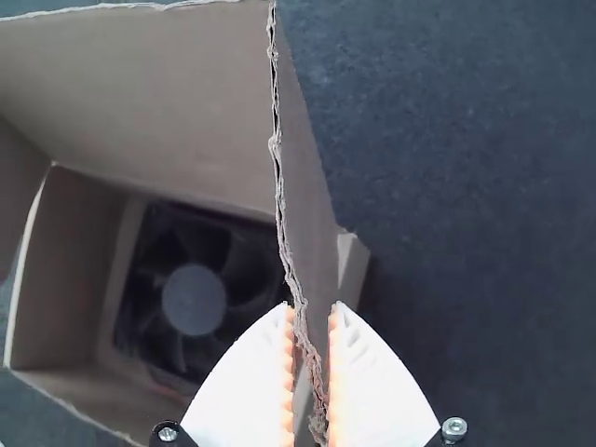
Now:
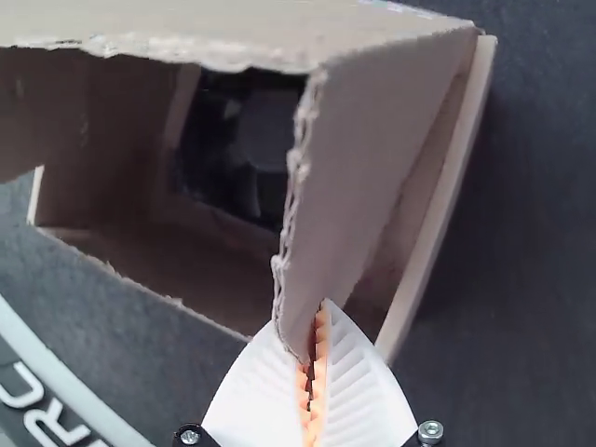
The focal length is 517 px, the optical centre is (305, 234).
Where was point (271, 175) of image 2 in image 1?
[192, 339]
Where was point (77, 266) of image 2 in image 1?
[36, 395]
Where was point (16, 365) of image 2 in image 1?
out of view
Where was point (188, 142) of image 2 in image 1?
[125, 307]
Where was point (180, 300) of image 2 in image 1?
[128, 435]
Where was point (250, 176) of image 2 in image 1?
[176, 338]
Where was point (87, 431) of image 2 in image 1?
out of view
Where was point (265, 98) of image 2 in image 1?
[186, 275]
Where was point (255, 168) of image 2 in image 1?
[179, 332]
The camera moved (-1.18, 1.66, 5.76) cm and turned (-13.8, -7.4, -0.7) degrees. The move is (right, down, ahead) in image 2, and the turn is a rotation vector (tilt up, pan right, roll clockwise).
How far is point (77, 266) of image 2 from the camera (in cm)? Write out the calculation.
In image 1: (36, 395)
Lens distortion: too large to triangulate
Depth ~ 31.8 cm
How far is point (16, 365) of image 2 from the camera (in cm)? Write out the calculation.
In image 1: out of view, so can't triangulate
Depth ~ 35.9 cm
